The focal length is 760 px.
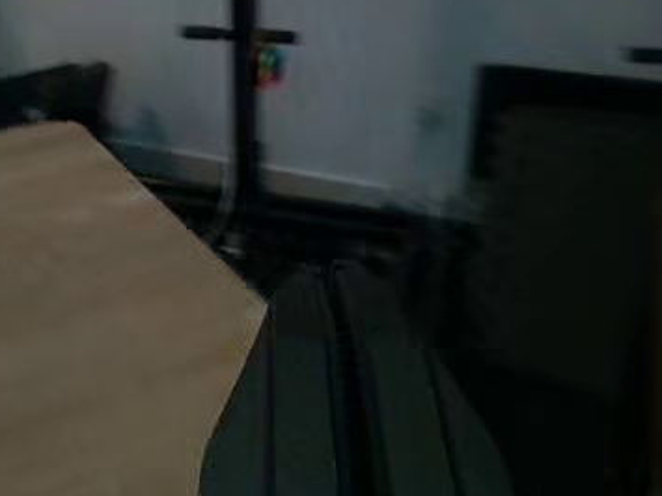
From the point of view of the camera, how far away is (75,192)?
55.3 centimetres

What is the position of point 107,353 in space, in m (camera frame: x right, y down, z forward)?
(-0.113, 0.053, 0.380)

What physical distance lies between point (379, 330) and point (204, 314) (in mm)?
337

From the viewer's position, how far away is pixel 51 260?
1.502 ft

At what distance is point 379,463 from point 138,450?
27.0cm

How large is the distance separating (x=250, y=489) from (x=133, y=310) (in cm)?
35.9

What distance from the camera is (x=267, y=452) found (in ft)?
0.242

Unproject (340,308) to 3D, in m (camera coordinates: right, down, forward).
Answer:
(0.001, 0.007, 0.093)

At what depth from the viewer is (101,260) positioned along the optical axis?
462 mm

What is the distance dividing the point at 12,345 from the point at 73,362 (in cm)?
3.8

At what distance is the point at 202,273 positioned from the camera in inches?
17.86

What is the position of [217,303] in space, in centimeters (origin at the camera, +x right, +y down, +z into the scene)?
(-6.4, 3.0, 42.6)

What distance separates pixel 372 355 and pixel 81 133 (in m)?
0.628

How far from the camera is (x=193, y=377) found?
365mm

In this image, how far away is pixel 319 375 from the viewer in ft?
0.272

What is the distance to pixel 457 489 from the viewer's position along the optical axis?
0.073 m

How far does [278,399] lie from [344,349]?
0.012m

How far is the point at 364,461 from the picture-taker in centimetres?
7.6
